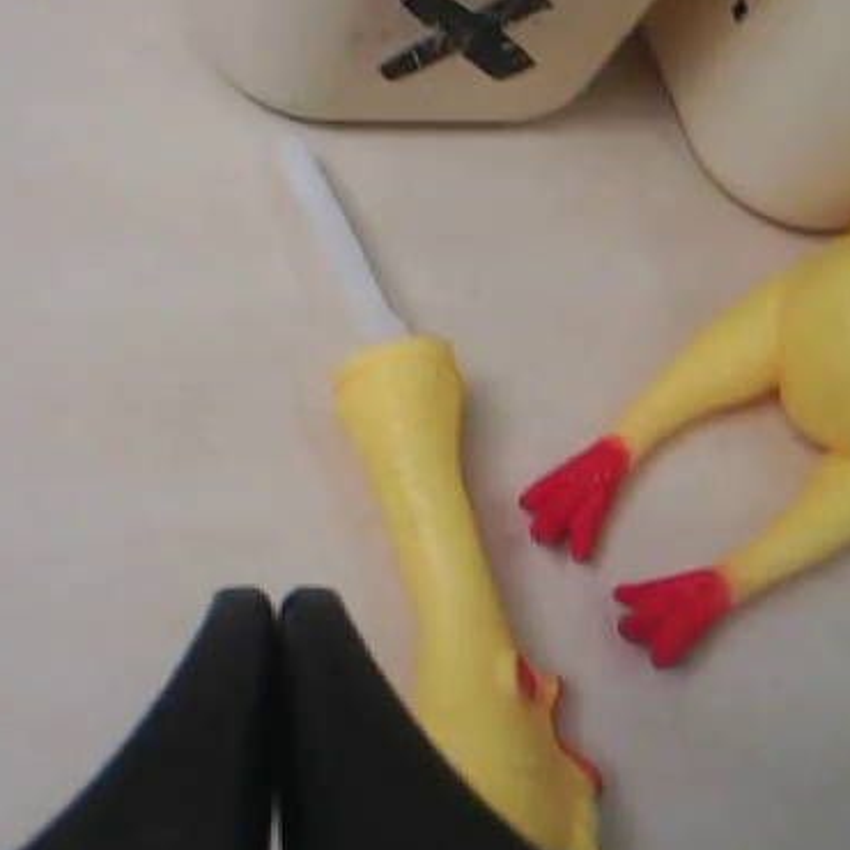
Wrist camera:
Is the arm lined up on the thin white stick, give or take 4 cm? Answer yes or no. No.
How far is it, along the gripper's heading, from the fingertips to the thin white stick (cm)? ~25.1 cm.
